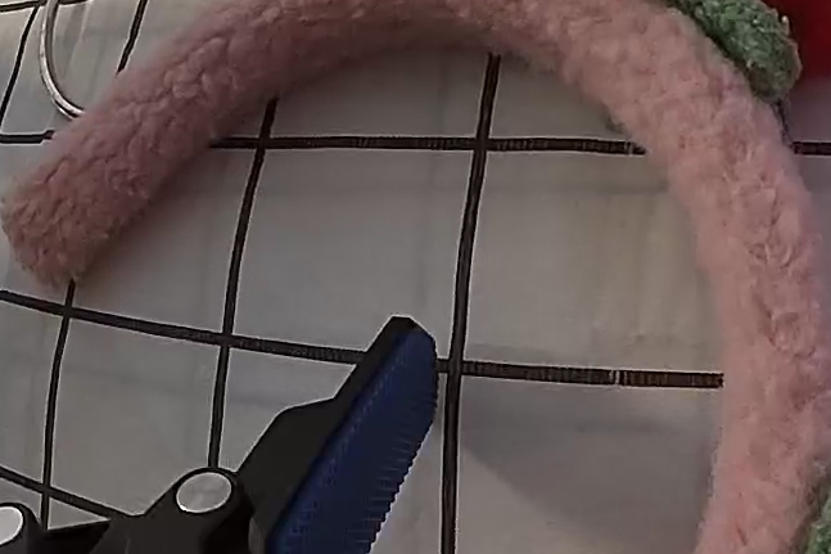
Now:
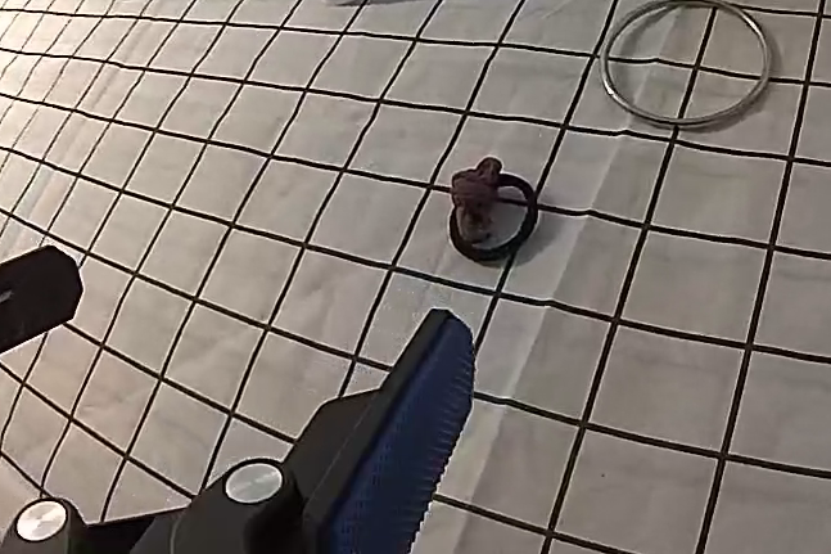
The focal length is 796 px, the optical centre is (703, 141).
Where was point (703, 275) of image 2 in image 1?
[125, 408]
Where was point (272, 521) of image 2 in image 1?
on the gripper
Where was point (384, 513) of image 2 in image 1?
on the gripper
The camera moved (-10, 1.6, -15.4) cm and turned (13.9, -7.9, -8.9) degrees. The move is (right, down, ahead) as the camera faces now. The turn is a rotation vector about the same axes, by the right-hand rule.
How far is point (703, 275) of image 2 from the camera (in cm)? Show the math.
Same point in image 1: (125, 408)
Lens distortion: too large to triangulate
Depth ≈ 26.7 cm
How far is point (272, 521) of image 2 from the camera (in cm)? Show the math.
Same point in image 1: it moves with the camera, so can't triangulate
Depth ≈ 6.6 cm
